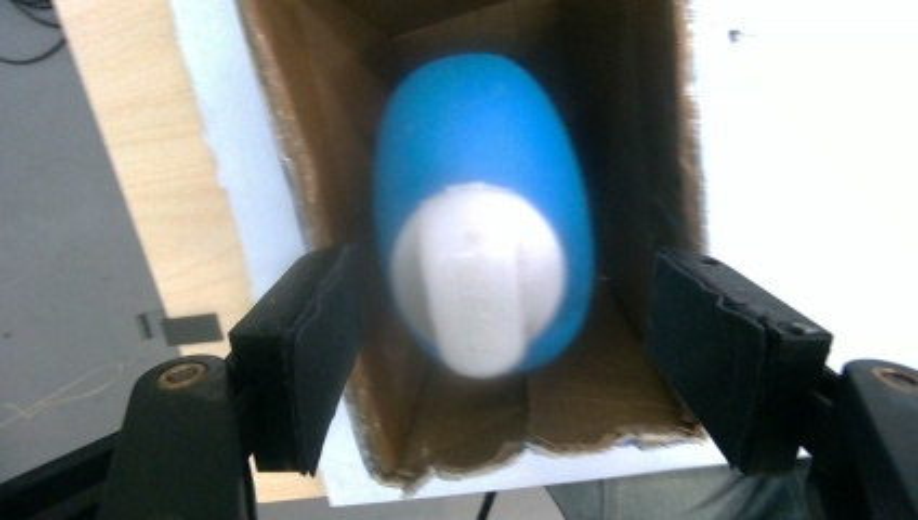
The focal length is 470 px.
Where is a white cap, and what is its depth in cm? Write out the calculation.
Pixel: (477, 278)
Edge pixels: (415, 210), (537, 333)
Span in pixels = sqrt((537 - 415)^2 + (333 - 210)^2) = 173 px
Real span: about 4.0 cm
Depth = focal length * real span / span in pixels = 470 * 4.0 / 173 = 10.9 cm
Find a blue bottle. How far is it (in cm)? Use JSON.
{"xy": [488, 217], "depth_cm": 9.7}
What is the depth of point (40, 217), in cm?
104.6
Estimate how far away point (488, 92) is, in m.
0.108
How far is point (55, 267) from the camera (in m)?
1.071
